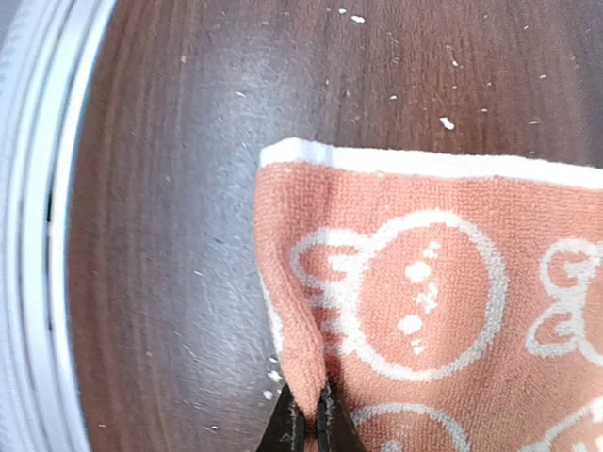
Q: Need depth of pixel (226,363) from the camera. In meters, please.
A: 0.103m
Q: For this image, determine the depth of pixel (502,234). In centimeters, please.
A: 7.9cm
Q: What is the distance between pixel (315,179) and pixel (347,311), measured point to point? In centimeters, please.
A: 3.7cm
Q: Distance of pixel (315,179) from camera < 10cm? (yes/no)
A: yes
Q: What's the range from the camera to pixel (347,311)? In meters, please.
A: 0.086m
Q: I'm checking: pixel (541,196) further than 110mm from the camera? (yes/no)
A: no
